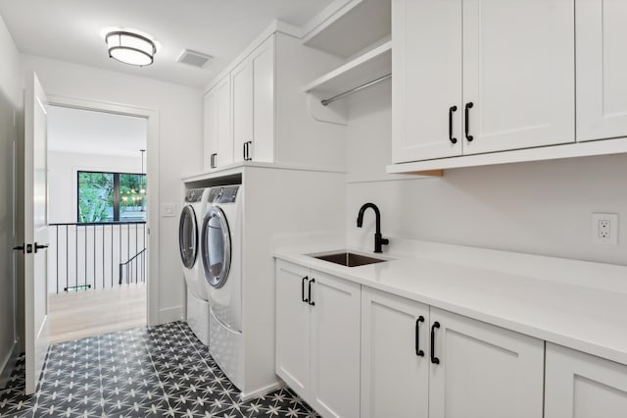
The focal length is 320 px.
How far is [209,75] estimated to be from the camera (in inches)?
120

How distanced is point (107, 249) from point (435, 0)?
7.92 metres

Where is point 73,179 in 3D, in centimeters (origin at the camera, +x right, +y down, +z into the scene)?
(-542, -68, 734)

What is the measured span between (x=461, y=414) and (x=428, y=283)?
445mm

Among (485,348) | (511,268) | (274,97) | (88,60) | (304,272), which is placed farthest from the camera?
(88,60)

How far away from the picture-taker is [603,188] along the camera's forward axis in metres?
1.22

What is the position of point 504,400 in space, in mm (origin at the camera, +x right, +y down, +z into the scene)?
(555, 558, 945)

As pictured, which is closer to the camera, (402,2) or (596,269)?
(596,269)

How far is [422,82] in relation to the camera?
4.77ft

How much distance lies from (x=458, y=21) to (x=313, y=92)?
3.80ft

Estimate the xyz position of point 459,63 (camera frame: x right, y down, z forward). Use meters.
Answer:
(0.59, -0.59, 1.31)

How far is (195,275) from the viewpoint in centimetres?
269

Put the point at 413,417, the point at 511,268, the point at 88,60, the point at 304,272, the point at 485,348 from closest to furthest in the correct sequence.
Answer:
the point at 485,348 → the point at 413,417 → the point at 511,268 → the point at 304,272 → the point at 88,60

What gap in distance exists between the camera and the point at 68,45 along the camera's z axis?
2488 mm

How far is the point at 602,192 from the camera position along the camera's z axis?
1.23 metres

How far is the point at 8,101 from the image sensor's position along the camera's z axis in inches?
88.8

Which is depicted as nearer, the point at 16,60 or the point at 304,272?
the point at 304,272

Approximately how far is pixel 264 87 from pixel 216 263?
128 cm

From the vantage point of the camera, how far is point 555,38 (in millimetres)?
1041

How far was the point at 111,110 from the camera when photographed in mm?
2949

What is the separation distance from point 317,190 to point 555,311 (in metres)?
1.55

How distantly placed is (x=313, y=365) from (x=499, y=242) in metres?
1.13

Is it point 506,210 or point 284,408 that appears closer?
point 506,210
